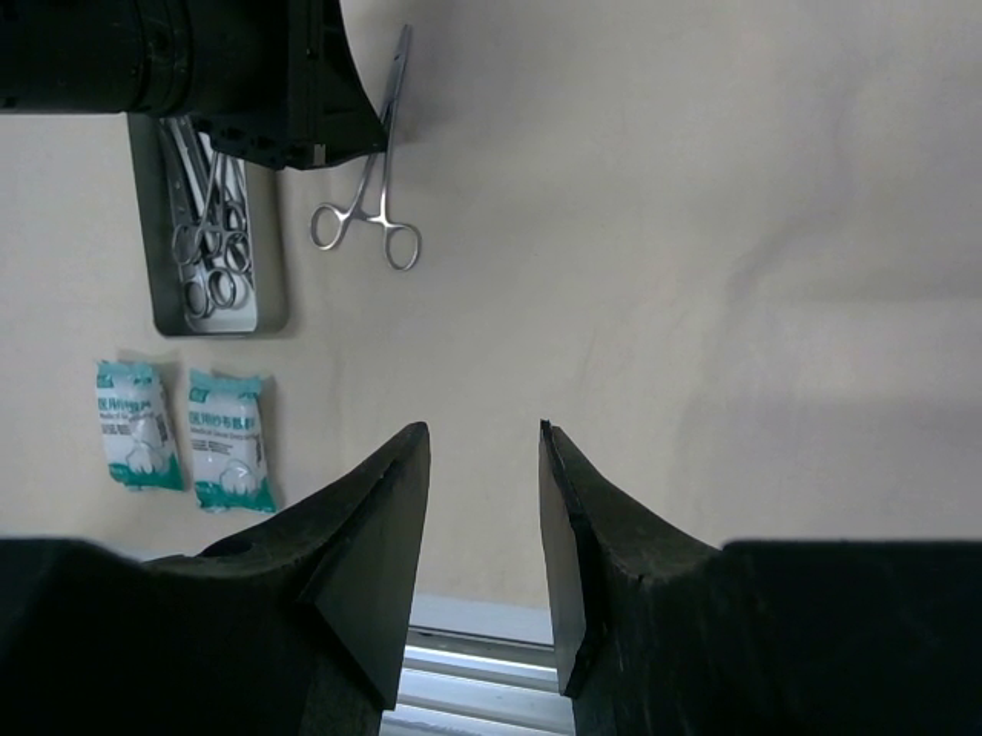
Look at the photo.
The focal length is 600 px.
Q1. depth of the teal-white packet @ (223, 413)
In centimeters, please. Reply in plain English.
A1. The distance between the lens and the teal-white packet @ (223, 413) is 40 cm.

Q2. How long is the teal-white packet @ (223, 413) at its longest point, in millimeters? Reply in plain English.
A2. At its longest, the teal-white packet @ (223, 413) measures roughly 90 mm.

